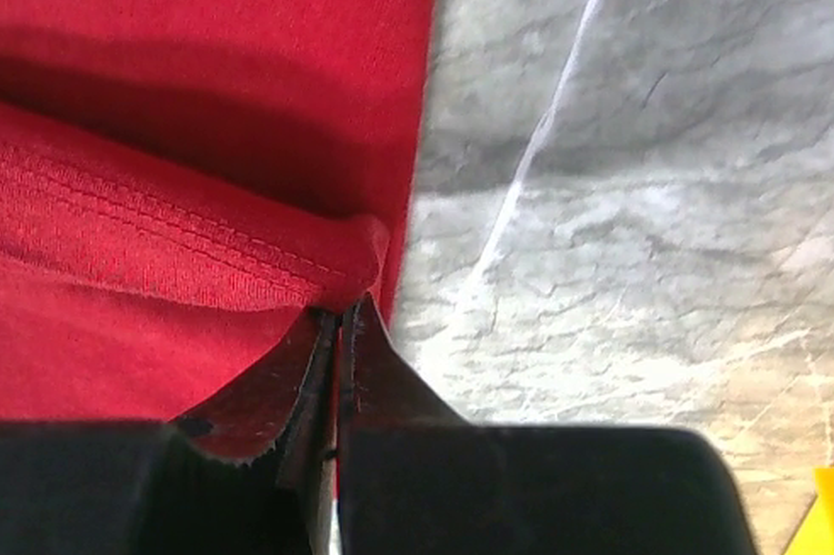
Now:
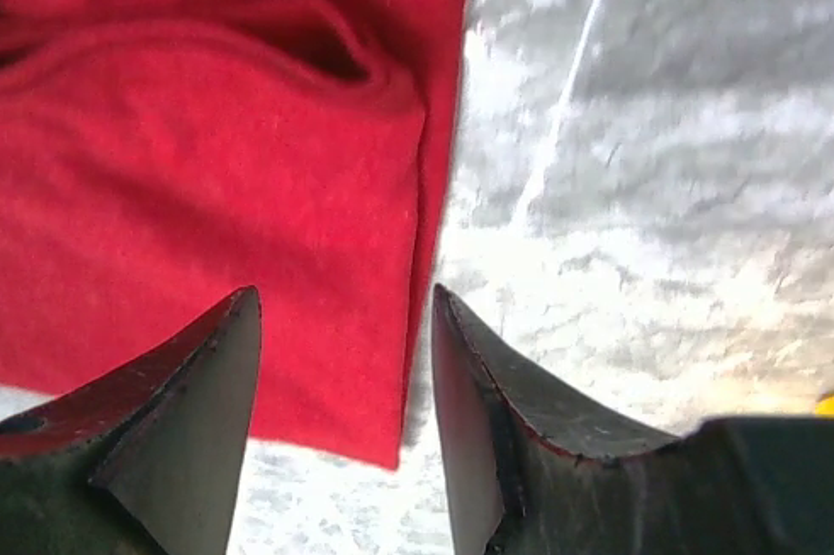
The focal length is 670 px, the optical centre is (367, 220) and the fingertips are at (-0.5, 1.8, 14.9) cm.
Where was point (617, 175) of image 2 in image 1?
[657, 116]
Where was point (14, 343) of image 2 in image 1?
out of view
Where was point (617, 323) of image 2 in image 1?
[643, 301]
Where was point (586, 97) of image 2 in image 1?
[620, 11]
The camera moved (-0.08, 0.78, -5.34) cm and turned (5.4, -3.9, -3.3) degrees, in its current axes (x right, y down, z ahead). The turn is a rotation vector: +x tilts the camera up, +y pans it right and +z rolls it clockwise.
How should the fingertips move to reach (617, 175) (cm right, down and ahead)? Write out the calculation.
In image 1: (657, 116)
Lens distortion: small
Corrected for the turn = (657, 116) rotated by (-5.4, 3.9, 3.3) degrees = (714, 196)
Parallax in x = 714 − 617 = 97 px
Pixels from centre = 714 − 367 = 347 px
Depth = (focal length × move right − pixels from centre × move ahead) ÷ parallax = (670 × (-0.08) − 347 × (-5.34)) ÷ 97 = (-53.6 − (-1852.98)) ÷ 97 = 1799.38 ÷ 97 = 18.6 cm
Right of the camera = (x − centre x) × depth ÷ focal length = (617 − 367) × 18.6 ÷ 670 = 6.9 cm
Down from the camera = (y − centre y) × depth ÷ focal length = (175 − 220) × 18.6 ÷ 670 = -1.2 cm
Offset = (right, down, depth) − fingertips = (6.9, -1.2, 18.6) − (-0.5, 1.8, 14.9) = (7.4, -3.0, 3.7) cm
Would the fingertips close on that exact spot? no
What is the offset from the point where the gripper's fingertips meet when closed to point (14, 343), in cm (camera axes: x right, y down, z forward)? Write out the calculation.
In image 1: out of view, so can't triangulate
Depth by eye ≈ 27.6 cm
Right of the camera ≈ -14.7 cm
Down from the camera ≈ 5.1 cm
Offset = (right, down, depth) − fingertips = (-14.7, 5.1, 27.6) − (-0.5, 1.8, 14.9) = (-14.2, 3.3, 12.7) cm
Would the fingertips close on that exact spot? no
